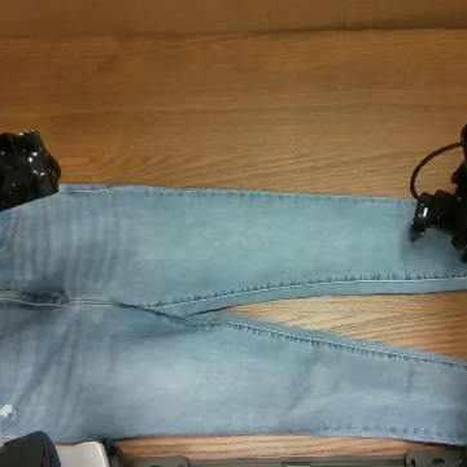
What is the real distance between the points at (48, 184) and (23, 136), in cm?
5.5
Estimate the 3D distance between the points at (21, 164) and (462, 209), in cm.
55.8
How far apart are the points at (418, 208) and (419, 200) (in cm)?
1.4
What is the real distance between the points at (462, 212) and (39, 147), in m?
0.543
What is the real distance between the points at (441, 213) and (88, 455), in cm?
56.1
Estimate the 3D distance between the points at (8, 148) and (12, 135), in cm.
1.3
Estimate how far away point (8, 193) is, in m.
0.571
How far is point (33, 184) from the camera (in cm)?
57.4
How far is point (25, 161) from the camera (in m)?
0.587
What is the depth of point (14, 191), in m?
0.570
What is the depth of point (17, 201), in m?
0.577
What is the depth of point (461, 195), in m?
0.814
